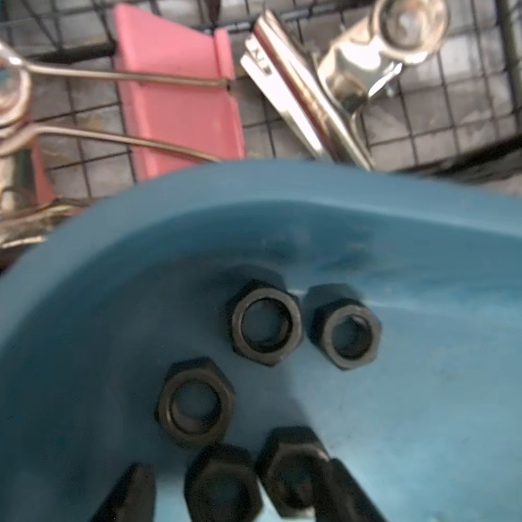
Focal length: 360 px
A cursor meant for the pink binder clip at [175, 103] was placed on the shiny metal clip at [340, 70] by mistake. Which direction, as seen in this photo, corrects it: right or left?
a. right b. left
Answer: b
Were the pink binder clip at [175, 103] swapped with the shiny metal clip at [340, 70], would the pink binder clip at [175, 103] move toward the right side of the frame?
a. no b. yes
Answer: b
